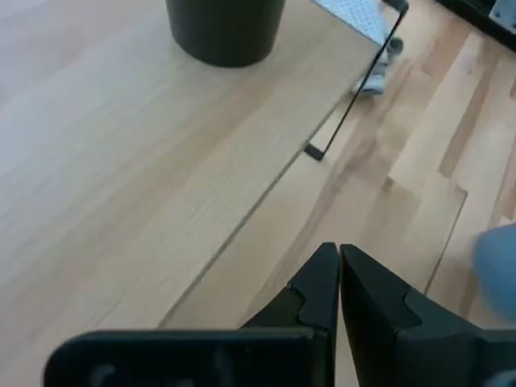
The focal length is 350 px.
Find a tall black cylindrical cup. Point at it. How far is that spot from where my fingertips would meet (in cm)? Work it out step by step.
Where the fingertips would meet: pixel (339, 258), depth: about 11.0 cm
Tall black cylindrical cup: pixel (224, 30), depth: about 17.0 cm
Ahead = object depth - fingertip depth = 17.0 - 11.0 = 6.0 cm
Right of the fingertips: about -5.1 cm
Down from the fingertips: about -10.1 cm
Straight-line distance = sqrt(ahead^2 + right^2 + down^2) = sqrt(6.0^2 + (-5.1)^2 + (-10.1)^2) = 12.8 cm
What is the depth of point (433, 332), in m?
0.056
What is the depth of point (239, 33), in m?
0.173
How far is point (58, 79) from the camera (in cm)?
16.1
